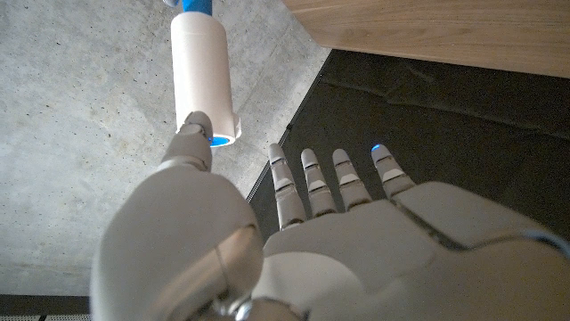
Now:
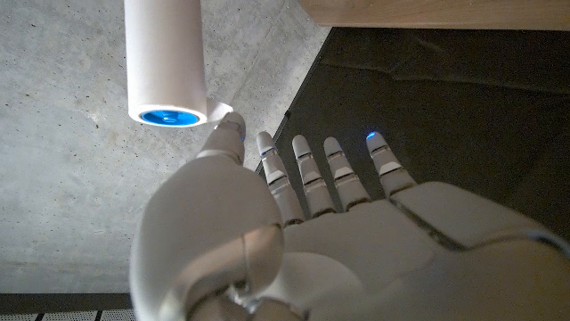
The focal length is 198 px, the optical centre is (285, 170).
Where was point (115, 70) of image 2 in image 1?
[129, 84]
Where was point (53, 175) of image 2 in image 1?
[65, 180]
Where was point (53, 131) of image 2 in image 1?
[68, 139]
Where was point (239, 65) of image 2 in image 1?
[244, 81]
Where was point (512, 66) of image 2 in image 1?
[488, 100]
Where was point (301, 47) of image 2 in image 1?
[303, 65]
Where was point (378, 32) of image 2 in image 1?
[375, 57]
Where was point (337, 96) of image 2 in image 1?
[337, 114]
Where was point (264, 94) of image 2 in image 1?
[267, 107]
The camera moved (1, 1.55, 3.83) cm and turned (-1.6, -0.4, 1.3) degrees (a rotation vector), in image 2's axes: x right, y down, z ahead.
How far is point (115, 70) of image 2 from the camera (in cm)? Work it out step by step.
Same point in image 1: (129, 84)
Lens distortion: small, but non-square pixels can throw off triangulation
Estimated depth ≈ 59.2 cm
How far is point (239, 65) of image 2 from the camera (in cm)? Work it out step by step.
Same point in image 1: (244, 81)
Lens distortion: small, but non-square pixels can throw off triangulation
Estimated depth ≈ 69.5 cm
